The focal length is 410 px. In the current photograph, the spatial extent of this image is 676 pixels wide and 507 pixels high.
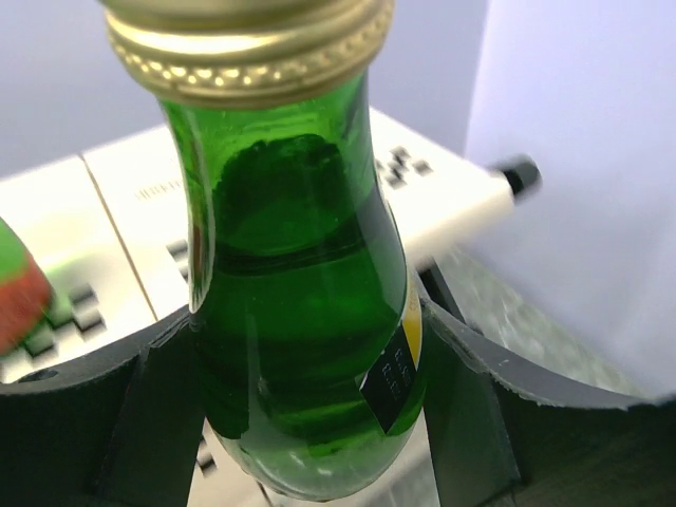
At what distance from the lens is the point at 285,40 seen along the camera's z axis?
5.0 cm

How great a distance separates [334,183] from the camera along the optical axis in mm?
69

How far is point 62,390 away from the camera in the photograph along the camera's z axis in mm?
65

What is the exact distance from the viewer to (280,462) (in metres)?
0.100

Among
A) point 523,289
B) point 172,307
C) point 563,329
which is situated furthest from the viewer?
point 523,289

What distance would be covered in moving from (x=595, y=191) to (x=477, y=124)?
0.226 metres

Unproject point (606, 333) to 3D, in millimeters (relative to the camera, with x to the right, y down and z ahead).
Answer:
(439, 125, 665)

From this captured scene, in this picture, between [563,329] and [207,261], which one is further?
[563,329]

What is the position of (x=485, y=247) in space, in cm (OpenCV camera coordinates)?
(30.1, -1.7, 83.5)

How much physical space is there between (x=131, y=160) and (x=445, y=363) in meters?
0.311

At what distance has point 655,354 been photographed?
61.0 centimetres

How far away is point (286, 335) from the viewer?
0.269 ft

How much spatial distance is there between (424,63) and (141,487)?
641mm

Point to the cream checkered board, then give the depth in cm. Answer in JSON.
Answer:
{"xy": [127, 221], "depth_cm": 27.4}

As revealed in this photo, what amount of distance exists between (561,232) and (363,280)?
682mm

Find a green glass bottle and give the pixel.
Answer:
(301, 317)

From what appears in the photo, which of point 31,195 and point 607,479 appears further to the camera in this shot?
point 31,195

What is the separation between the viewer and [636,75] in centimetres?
48.0

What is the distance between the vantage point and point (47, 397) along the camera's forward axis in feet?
0.193
